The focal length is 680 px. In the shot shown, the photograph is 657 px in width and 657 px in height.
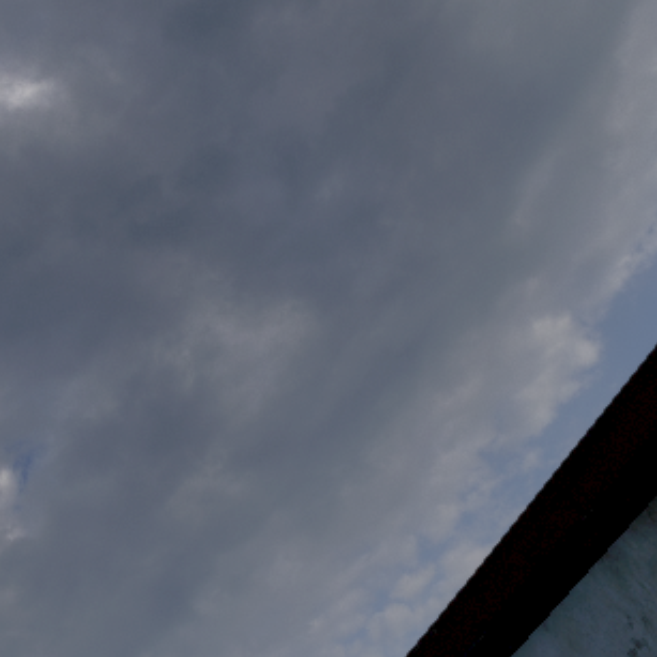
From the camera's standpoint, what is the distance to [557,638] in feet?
8.48

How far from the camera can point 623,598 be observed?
244 centimetres

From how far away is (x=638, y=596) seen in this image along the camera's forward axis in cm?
241

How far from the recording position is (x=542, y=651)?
2.62 m

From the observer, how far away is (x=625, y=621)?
2.43 metres

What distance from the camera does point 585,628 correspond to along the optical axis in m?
2.52

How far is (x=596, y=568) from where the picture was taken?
251 centimetres
